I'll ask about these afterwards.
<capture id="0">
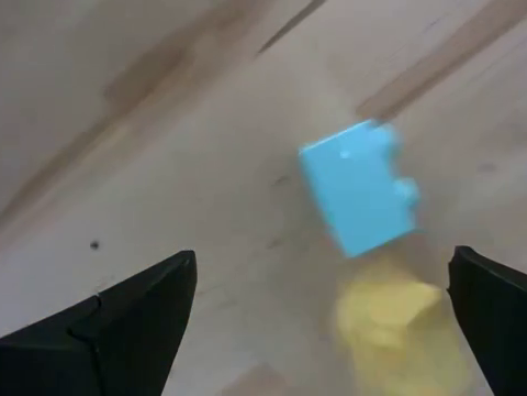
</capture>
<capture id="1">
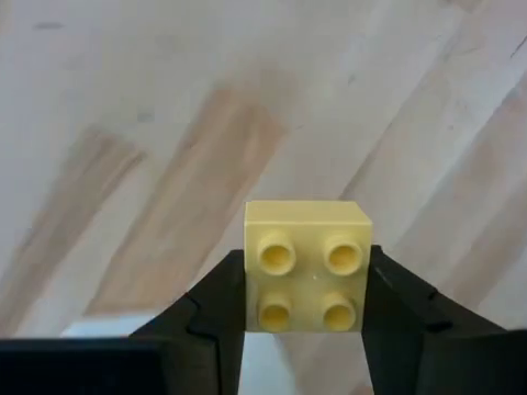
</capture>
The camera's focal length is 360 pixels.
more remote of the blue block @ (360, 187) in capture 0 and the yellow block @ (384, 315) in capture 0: the yellow block
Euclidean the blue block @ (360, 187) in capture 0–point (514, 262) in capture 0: 7.9 centimeters
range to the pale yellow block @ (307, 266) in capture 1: 9.0 centimeters
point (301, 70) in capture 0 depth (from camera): 11.8 centimeters
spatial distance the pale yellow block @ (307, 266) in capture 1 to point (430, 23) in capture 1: 15.0 centimeters
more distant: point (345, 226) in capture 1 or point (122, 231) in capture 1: point (122, 231) in capture 1
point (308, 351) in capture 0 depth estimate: 13.3 centimeters
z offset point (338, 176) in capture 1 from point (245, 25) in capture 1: 2.7 centimeters
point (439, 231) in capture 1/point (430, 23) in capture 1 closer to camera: point (430, 23) in capture 1
